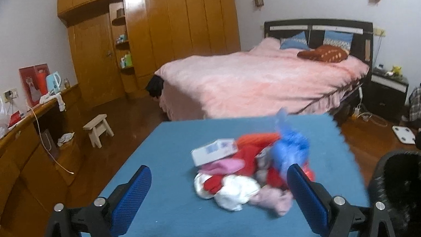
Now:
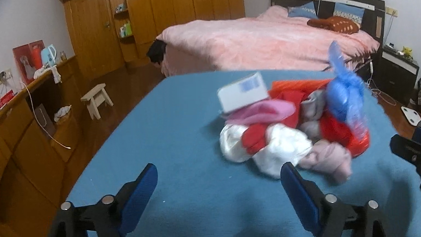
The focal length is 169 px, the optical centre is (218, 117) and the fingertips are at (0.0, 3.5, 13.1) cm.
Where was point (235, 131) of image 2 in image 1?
[203, 178]
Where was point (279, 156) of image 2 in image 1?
[227, 197]
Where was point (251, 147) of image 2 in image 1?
[211, 190]
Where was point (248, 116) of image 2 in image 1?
[211, 169]
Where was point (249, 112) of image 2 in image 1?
[212, 166]
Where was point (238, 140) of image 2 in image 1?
[203, 185]
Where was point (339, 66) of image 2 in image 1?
[284, 128]
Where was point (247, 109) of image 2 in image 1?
[211, 164]
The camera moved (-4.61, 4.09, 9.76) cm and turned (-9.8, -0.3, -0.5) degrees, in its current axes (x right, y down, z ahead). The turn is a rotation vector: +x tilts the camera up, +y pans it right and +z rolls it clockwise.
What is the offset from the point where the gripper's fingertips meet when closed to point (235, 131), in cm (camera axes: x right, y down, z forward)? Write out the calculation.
Match in image 1: (203, 178)
Lens distortion: small
Corrected for the turn = (203, 178) rotated by (9.8, 0.3, 0.5) degrees = (204, 147)
Parallax in x = 204 - 235 = -31 px
Pixels from centre = 204 - 218 = -14 px
Depth = (focal length * move right - pixels from centre * move ahead) / parallax = (169 * (-4.61) - (-14) * 9.76) / (-31) = (-779.09 - (-136.64)) / (-31) = -642.45 / (-31) = 20.7 cm
Right of the camera = (x - centre x) * depth / focal length = (235 - 218) * 20.7 / 169 = 2.1 cm
Down from the camera = (y - centre y) * depth / focal length = (131 - 117) * 20.7 / 169 = 1.7 cm
From the fingertips = (right, down, depth) - fingertips = (2.1, 1.7, 20.7) - (0.0, 3.5, 13.1) = (2.1, -1.8, 7.6) cm
Between the fingers? no
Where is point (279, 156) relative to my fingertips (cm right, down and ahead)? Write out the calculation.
Match in image 1: (227, 197)
Lens distortion: small
Corrected for the turn = (227, 197) rotated by (9.8, 0.3, 0.5) degrees = (227, 164)
Parallax in x = 227 - 279 = -52 px
Pixels from centre = 227 - 218 = 9 px
Depth = (focal length * move right - pixels from centre * move ahead) / parallax = (169 * (-4.61) - 9 * 9.76) / (-52) = (-779.09 - 87.84) / (-52) = -866.93 / (-52) = 16.7 cm
Right of the camera ≈ 6.4 cm
Down from the camera ≈ 4.2 cm
From the fingertips = (right, down, depth) - fingertips = (6.4, 4.2, 16.7) - (0.0, 3.5, 13.1) = (6.4, 0.7, 3.6) cm
Between the fingers? no
